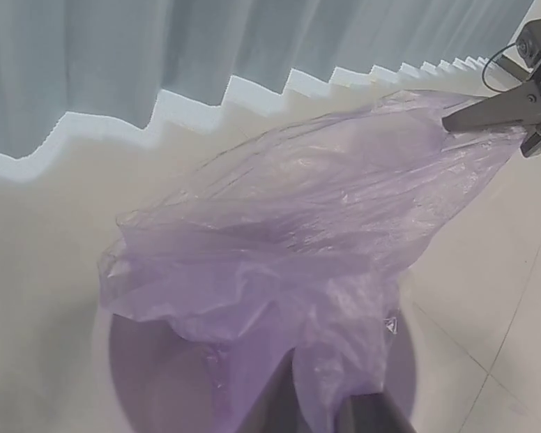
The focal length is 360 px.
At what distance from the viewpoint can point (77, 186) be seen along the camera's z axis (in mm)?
543

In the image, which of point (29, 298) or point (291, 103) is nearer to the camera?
point (29, 298)

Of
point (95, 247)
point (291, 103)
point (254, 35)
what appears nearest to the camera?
point (95, 247)

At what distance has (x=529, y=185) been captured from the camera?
99.1 cm

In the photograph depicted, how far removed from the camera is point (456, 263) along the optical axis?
2.160 ft

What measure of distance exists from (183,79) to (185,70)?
0.073ft

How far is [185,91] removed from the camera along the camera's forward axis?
0.71 metres

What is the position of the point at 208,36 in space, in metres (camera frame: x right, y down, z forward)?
(-0.123, -0.331, 0.622)

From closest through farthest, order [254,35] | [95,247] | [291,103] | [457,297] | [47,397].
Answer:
[47,397] < [95,247] < [457,297] < [254,35] < [291,103]

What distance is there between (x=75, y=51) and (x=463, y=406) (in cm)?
80.1

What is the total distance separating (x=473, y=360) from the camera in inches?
20.24

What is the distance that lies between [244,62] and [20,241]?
58.7 cm

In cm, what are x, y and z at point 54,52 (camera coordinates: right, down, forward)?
(-34.2, -23.9, 48.4)

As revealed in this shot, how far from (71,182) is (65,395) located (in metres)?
0.32

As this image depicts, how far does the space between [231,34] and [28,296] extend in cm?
53.7

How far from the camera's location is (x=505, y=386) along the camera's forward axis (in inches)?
19.36

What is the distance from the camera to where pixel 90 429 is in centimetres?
35.2

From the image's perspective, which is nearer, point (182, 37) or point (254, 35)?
point (182, 37)

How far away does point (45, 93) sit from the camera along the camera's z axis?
0.51 m

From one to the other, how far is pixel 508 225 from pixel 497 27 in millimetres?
1427

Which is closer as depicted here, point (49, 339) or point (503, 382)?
point (49, 339)

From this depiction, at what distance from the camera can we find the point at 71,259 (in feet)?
1.54

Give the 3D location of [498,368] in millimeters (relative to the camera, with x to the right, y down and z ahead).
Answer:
(363, 263, 512)
